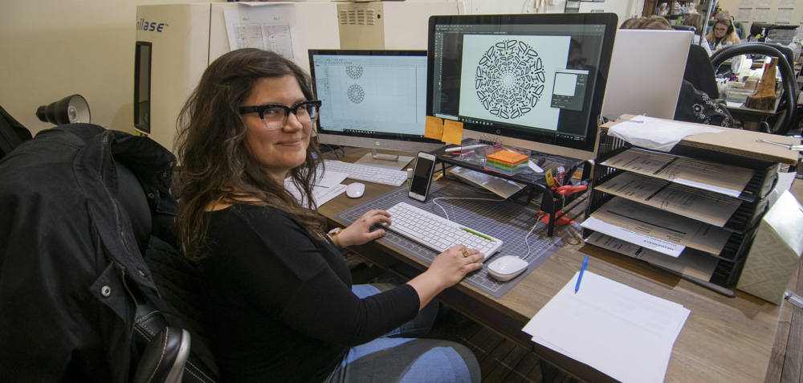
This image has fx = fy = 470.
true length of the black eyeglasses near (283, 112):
134 millimetres.
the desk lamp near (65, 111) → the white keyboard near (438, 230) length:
1001 millimetres.
